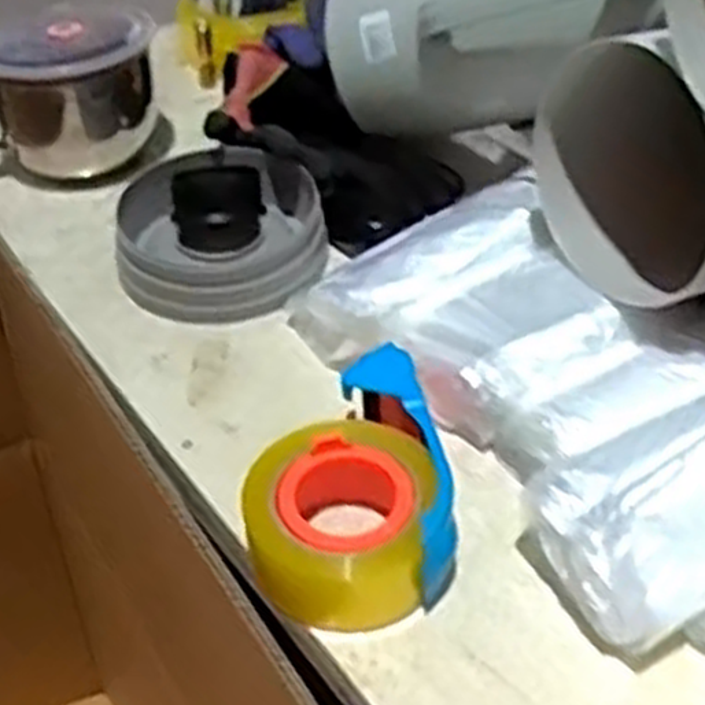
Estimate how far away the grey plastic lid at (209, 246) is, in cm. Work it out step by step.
Opposite edges: (114, 235), (327, 235)
Physical span ≈ 15.6 cm
Apparent span = 327 − 114 = 213 px
Focal length ≈ 1100 px
Distance = focal length × physical span ÷ apparent span = 1100 × 15.6 ÷ 213 = 80.6 cm
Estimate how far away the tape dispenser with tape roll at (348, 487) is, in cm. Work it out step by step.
Opposite edges: (366, 353), (366, 632)
Physical span ≈ 16.1 cm
Apparent span = 632 − 353 = 279 px
Distance = focal length × physical span ÷ apparent span = 1100 × 16.1 ÷ 279 = 63.5 cm
